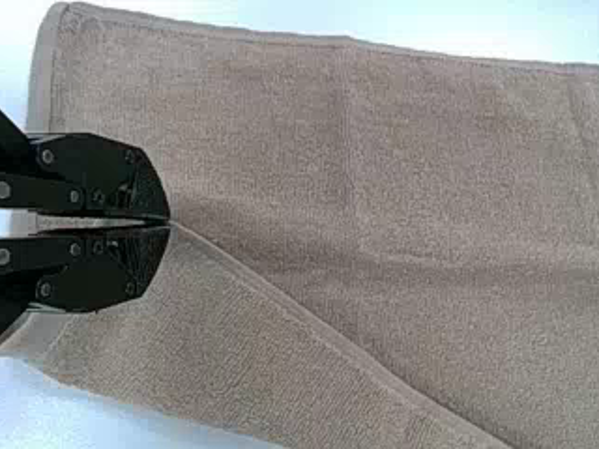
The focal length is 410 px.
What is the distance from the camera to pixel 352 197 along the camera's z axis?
0.265 meters

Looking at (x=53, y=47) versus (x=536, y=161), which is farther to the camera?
(x=536, y=161)

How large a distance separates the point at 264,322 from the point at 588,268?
0.233 meters

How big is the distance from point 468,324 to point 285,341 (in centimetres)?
12.0

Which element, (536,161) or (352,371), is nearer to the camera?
(352,371)

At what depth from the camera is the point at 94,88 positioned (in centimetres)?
25.1

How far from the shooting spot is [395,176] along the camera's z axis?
275 mm

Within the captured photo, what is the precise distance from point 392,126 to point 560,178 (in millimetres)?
136

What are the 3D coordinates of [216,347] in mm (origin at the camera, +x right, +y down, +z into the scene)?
(-48, 71, 234)

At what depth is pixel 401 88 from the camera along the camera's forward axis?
0.959ft

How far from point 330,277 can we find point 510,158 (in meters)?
0.165

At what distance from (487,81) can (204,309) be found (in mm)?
265

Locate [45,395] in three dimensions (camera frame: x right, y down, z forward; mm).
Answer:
(-132, 90, 212)

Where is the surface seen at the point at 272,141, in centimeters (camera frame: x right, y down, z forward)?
(-1.8, -5.4, 26.5)

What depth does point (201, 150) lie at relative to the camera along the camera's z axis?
0.835 ft

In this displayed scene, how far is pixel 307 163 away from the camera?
26.5 centimetres

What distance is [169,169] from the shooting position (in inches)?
9.77

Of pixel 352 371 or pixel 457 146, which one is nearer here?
pixel 352 371

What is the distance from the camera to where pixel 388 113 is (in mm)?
285

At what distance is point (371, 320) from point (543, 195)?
16.3 centimetres

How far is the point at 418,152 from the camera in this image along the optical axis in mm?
283
